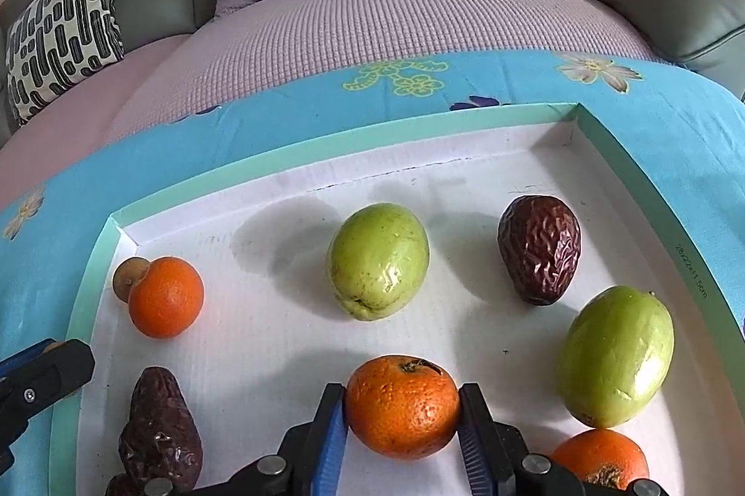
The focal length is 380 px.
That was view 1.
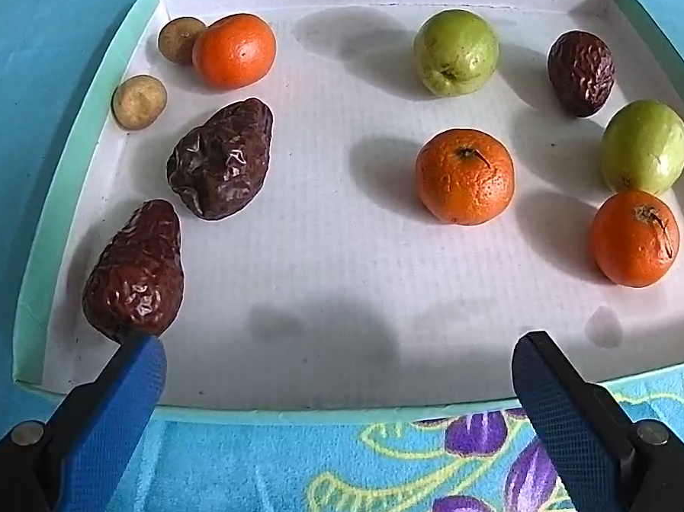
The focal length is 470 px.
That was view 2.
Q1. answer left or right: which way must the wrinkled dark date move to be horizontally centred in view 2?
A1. right

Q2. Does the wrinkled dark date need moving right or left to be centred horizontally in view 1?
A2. left

